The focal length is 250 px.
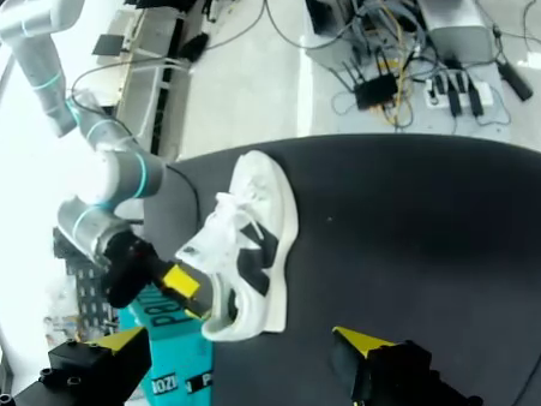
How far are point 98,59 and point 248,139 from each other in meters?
2.59

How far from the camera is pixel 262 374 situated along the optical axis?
0.39 meters

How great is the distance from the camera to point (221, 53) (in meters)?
2.15

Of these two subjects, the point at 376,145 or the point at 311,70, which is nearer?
the point at 376,145

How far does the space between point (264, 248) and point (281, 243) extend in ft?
0.09

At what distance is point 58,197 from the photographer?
2239 mm

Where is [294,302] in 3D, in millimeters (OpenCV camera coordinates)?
(38, 147, 359)

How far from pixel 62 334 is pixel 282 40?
4.10 meters

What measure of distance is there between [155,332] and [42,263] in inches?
119.00

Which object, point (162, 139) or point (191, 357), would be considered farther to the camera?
point (162, 139)

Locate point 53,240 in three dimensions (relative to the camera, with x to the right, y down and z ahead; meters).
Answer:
(-2.346, 0.329, 1.989)

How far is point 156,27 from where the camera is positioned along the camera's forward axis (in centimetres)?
292.4

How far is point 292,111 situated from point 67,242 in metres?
2.55

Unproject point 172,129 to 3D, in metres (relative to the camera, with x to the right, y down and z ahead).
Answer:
(-1.179, -0.942, 2.877)

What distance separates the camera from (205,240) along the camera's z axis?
335 millimetres

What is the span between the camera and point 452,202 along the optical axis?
21.5 centimetres

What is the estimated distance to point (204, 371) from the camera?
503 mm

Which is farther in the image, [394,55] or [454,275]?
[394,55]

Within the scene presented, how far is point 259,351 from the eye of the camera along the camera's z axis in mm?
403

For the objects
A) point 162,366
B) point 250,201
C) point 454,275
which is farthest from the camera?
point 162,366

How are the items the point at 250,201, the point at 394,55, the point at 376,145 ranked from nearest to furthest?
1. the point at 376,145
2. the point at 250,201
3. the point at 394,55

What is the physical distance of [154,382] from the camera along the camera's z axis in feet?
1.35

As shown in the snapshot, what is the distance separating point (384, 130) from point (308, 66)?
679 mm
